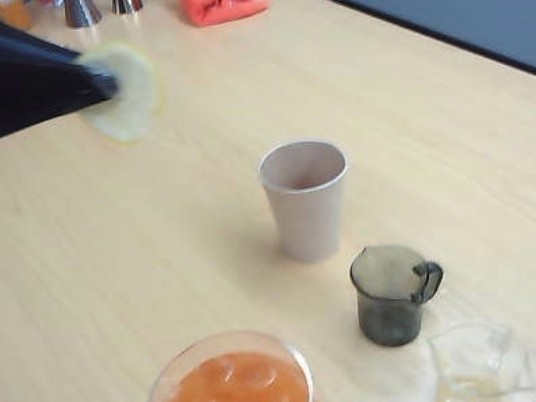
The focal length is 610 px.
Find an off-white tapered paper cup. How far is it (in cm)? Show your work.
Position in the image: (301, 175)
Edge pixels: (302, 141), (302, 260)
Size in the image = 260 - 141 = 119 px
Real size ≈ 10.7 cm
Distance = focal length · real size / size in the image = 610 · 10.7 / 119 = 54.8 cm
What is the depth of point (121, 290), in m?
0.565
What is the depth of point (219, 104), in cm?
78.8
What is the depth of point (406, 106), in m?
0.741
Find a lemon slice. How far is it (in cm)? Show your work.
Position in the image: (121, 118)
Edge pixels: (115, 42), (123, 142)
Size in the image = √((123 - 115)² + (142 - 42)²) = 100 px
Real size ≈ 4.6 cm
Distance = focal length · real size / size in the image = 610 · 4.6 / 100 = 28.1 cm
